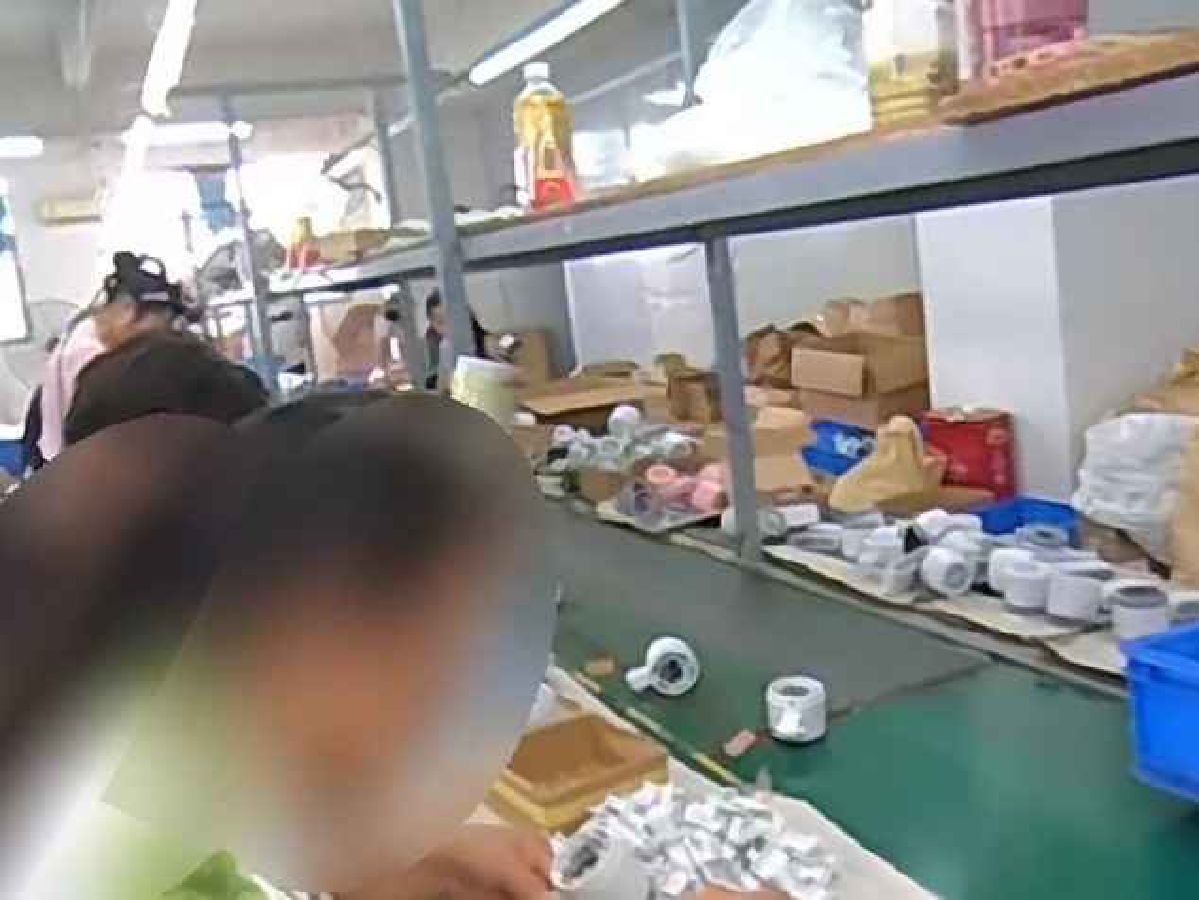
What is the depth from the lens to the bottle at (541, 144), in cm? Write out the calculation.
Opposite edges: (536, 61), (551, 207)
Physical size across the line of sight ≈ 18.6 cm
Size in the image = √((551 - 536)² + (207 - 61)²) = 147 px
Focal length ≈ 1240 px
Distance from the camera = focal length × physical size / size in the image = 1240 × 18.6 / 147 = 156.9 cm
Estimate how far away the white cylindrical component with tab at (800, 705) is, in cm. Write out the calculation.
Opposite edges: (796, 675), (796, 744)
Physical size across the line of sight ≈ 7.4 cm
Size in the image = 744 - 675 = 69 px
Distance from the camera = focal length × physical size / size in the image = 1240 × 7.4 / 69 = 133.0 cm
